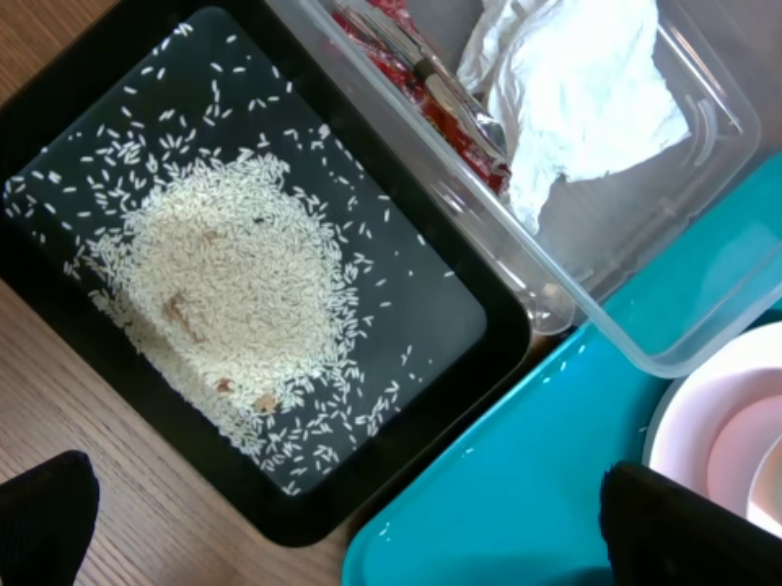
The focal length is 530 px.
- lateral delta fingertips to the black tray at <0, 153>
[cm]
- Left: 18.5 cm
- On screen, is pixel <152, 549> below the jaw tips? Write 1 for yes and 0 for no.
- 1
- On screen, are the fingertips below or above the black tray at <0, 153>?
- Below
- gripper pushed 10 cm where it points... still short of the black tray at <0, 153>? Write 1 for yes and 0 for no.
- 1
